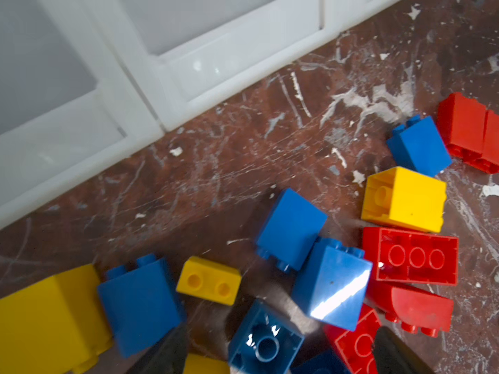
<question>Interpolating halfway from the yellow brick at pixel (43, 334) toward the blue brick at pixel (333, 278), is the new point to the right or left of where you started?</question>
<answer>right</answer>
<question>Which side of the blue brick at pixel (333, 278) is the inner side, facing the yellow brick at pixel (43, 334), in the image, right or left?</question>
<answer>left</answer>
